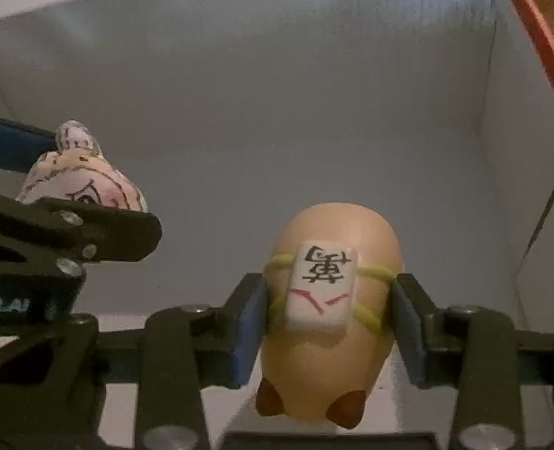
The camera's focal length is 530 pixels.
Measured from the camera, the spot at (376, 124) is 292mm away.
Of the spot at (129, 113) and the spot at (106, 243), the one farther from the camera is the spot at (129, 113).
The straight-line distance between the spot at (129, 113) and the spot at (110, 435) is 172mm.
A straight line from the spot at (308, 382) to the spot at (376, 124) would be 189mm long.
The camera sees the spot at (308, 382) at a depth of 137mm.
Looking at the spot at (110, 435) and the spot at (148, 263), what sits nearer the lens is the spot at (110, 435).
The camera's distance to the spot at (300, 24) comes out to 242mm.
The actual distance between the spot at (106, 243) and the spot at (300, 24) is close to 144mm.
